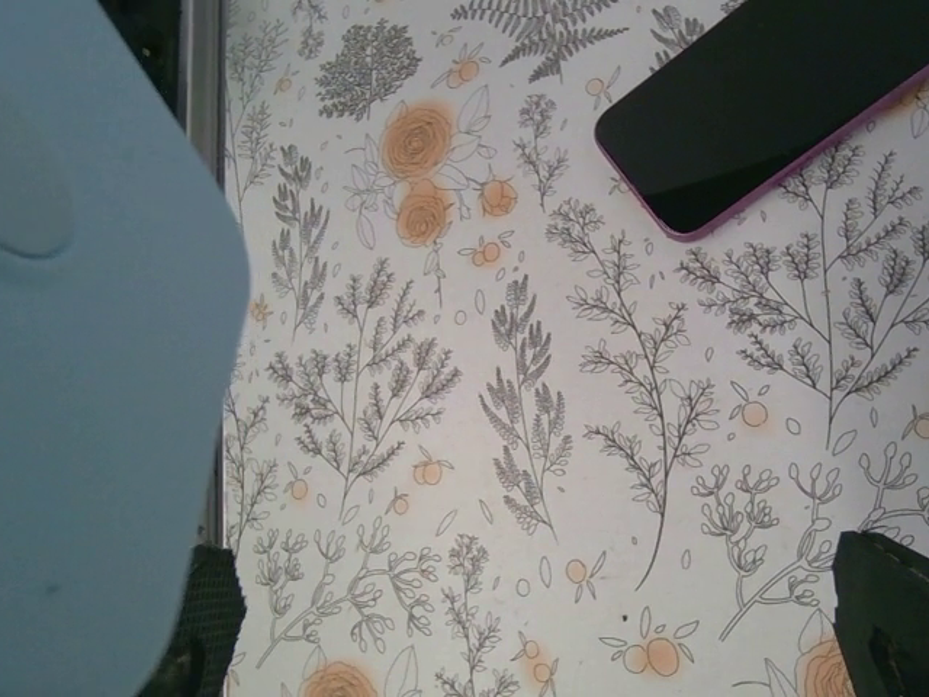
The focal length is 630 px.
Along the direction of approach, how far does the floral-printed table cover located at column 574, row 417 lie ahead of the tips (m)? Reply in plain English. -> The floral-printed table cover lies ahead of the gripper tips, along the gripper axis, by 0.145 meters.
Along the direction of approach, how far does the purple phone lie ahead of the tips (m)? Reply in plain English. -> The purple phone lies ahead of the gripper tips, along the gripper axis, by 0.196 meters.
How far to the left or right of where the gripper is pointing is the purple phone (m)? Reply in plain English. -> The left-right offset of the purple phone with respect to the end effector is 0.098 meters to the right.
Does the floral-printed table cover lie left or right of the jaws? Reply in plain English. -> To grasp the floral-printed table cover, the jaws have to slide right.
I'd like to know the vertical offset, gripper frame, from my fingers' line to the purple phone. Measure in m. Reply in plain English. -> Looking through the wrist camera, the vertical separation between the gripper's forward line and the purple phone is 0.070 meters up.
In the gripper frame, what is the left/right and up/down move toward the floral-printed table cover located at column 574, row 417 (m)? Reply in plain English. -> To center the floral-printed table cover located at column 574, row 417 on the tool axis, the gripper moves 0.013 meters to the right and 0.059 meters down.
